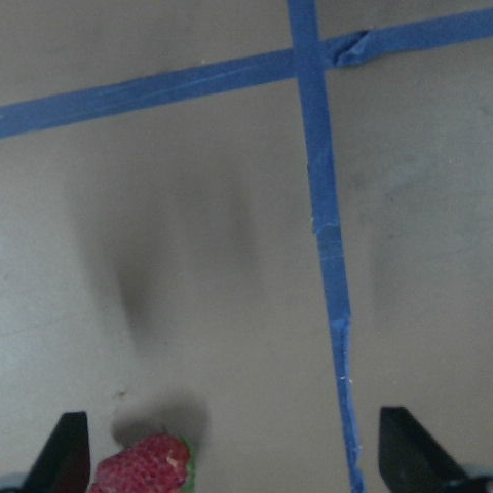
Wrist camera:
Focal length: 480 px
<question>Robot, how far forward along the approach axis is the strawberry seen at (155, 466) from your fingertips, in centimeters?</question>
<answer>Approx. 1.0 centimeters.</answer>
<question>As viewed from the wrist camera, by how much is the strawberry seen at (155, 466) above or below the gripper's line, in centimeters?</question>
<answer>2.3 centimeters down relative to the gripper axis.</answer>
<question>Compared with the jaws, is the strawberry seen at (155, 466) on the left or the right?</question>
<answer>I'd say left.</answer>
